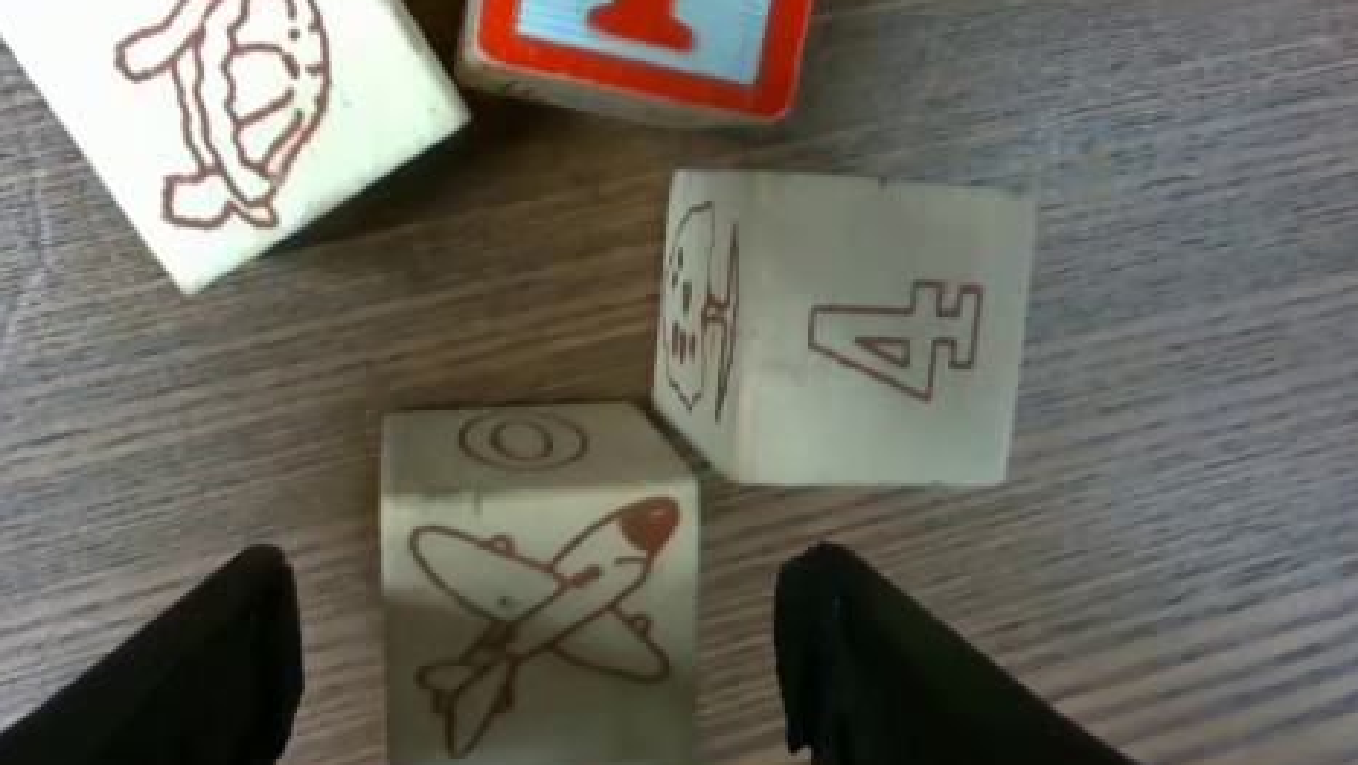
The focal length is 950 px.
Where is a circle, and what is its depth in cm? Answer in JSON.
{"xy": [516, 443], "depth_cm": 10.4}
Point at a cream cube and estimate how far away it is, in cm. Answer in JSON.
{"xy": [847, 283], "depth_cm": 9.0}
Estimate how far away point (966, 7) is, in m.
0.120
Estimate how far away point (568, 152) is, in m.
0.114
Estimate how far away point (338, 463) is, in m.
0.114
